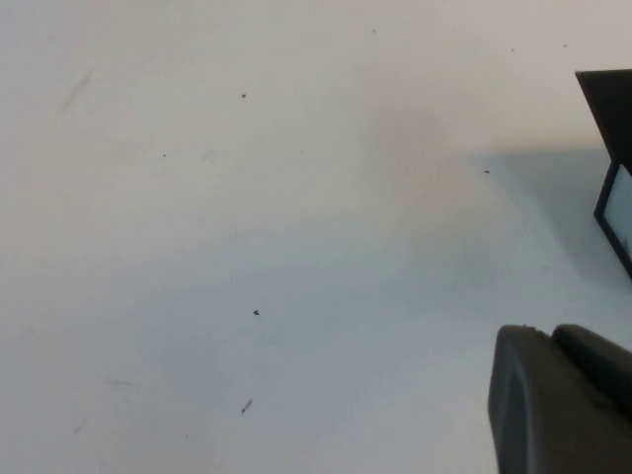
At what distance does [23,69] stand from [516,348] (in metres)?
0.566

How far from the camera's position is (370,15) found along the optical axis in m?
0.556

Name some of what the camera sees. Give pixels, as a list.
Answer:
- case (608, 110)

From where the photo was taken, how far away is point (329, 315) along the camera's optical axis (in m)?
0.311

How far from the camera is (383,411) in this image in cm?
27.0

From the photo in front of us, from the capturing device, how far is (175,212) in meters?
0.381

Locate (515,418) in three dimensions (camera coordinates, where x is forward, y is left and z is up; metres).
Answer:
(0.099, -0.034, -0.029)

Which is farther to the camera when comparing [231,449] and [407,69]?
[407,69]

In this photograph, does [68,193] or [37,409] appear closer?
[37,409]

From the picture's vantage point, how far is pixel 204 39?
55.1 centimetres

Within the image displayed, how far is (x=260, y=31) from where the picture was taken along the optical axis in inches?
21.78

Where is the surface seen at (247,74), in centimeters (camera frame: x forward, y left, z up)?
(49.8, 5.4, 14.2)

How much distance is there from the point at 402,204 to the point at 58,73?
13.75 inches

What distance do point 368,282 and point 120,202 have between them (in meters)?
0.178

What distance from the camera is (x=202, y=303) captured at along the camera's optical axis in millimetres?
325

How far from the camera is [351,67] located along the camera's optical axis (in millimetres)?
491

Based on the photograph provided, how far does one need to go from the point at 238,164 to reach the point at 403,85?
5.87 inches
